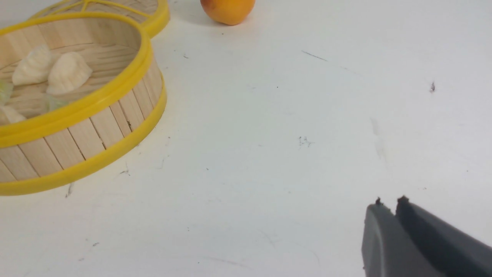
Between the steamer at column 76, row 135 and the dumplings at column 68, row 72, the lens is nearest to the steamer.
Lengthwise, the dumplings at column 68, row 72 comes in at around 5 centimetres.
